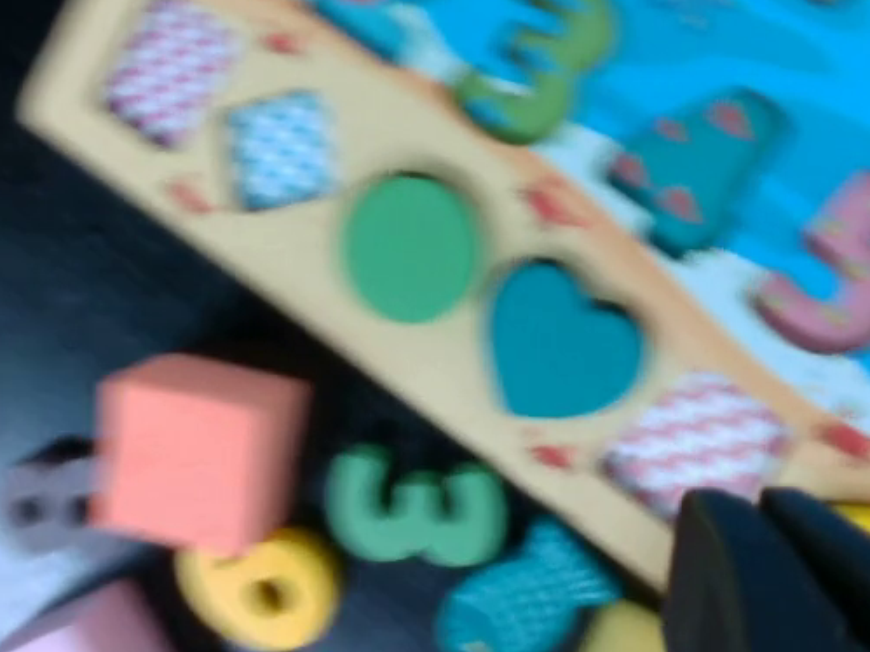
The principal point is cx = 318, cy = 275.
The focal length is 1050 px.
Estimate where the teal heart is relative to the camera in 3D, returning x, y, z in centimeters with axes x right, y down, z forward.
(5.7, 1.7, 24.2)
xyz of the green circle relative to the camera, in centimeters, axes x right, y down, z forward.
(2.2, -1.0, 24.8)
